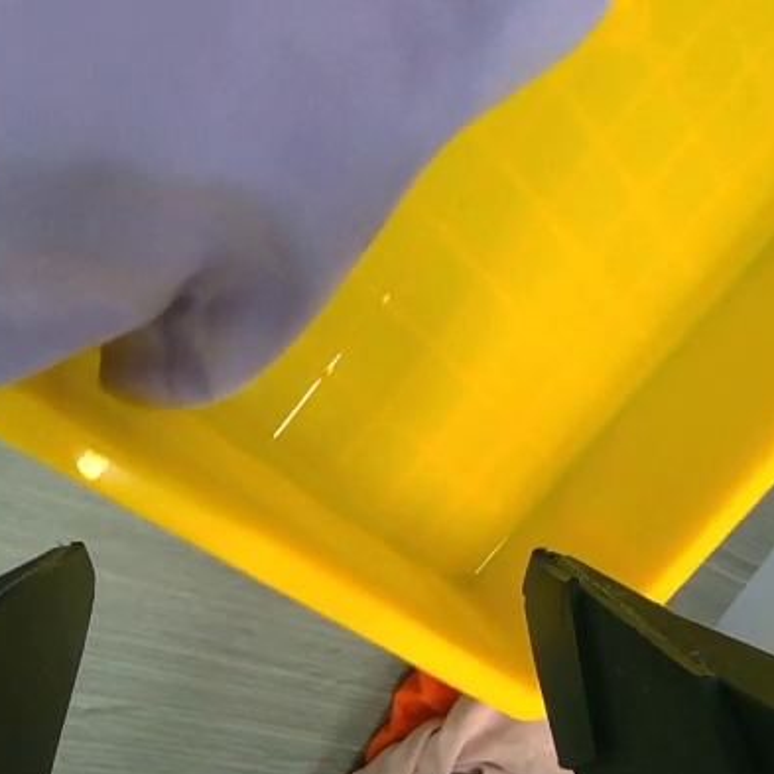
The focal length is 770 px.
Operator: pointing line of jaws within 3 centimeters of the lavender cloth at (48, 178)
Robot: no
Operator: What distance along the pointing axis separates the jaws from the lavender cloth at (48, 178)?
Robot: around 2.3 centimeters
